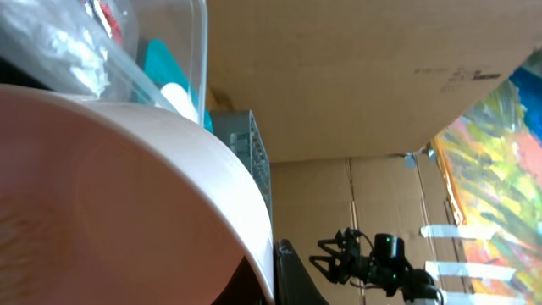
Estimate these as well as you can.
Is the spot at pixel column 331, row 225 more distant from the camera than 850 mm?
yes
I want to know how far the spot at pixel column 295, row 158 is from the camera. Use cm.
~121.3 cm
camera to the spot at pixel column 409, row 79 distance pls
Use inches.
~27.6 in
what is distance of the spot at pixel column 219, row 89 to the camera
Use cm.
~72.5 cm
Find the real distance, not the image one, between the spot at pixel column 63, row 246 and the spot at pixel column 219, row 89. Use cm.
~63.1 cm
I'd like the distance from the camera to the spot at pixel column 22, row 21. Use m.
~0.147 m
